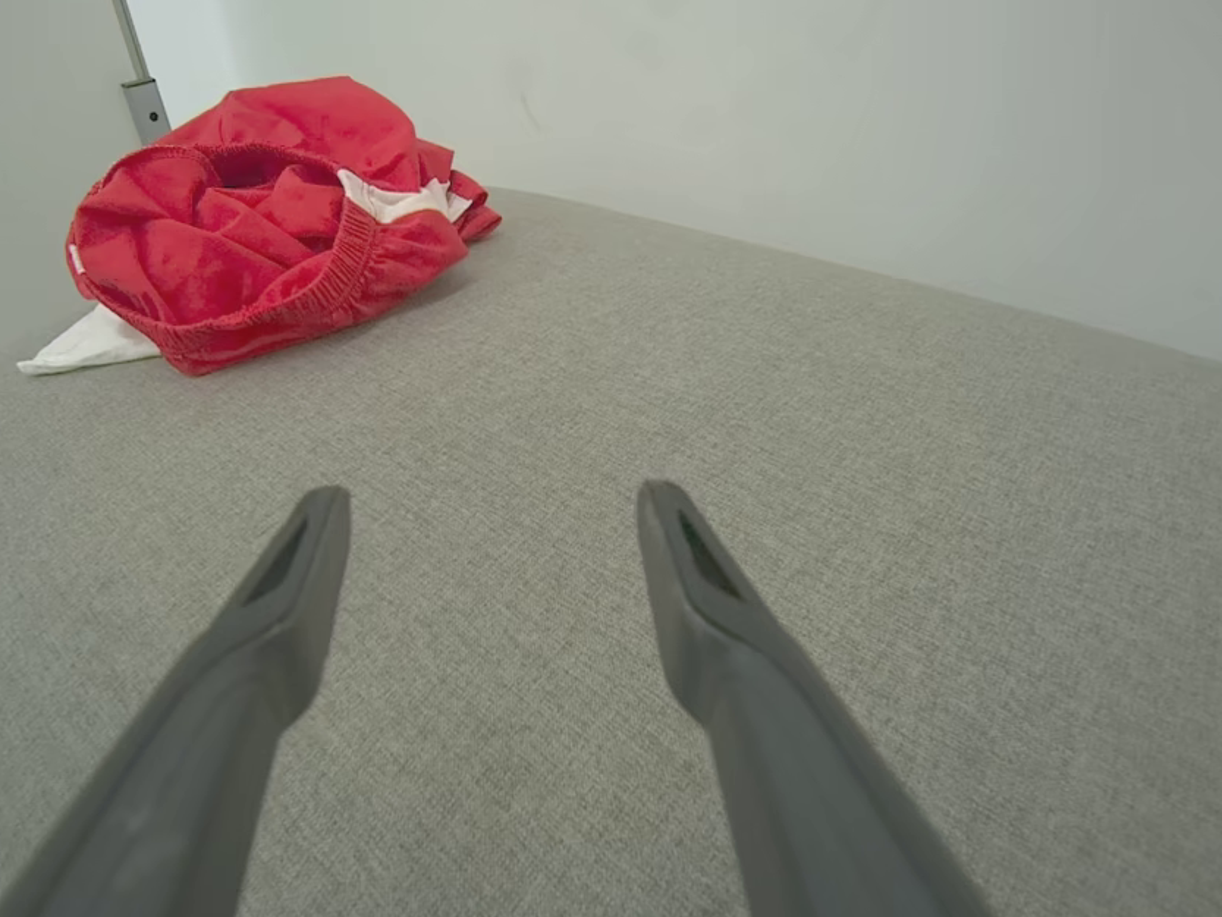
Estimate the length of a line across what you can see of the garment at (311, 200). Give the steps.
Physical size ≈ 17.4 cm
Edge pixels: (118, 315), (417, 138)
Apparent size = sqrt((417 - 118)^2 + (315 - 138)^2) = 347 px
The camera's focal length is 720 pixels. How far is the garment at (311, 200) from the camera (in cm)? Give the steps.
Distance = focal length * physical size / apparent size = 720 * 17.4 / 347 = 36.1 cm
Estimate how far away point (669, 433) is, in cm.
25.8
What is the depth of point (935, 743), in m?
0.16
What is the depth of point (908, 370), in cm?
27.8
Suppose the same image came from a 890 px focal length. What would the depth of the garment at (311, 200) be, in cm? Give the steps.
Distance = focal length * physical size / apparent size = 890 * 17.4 / 347 = 44.6 cm
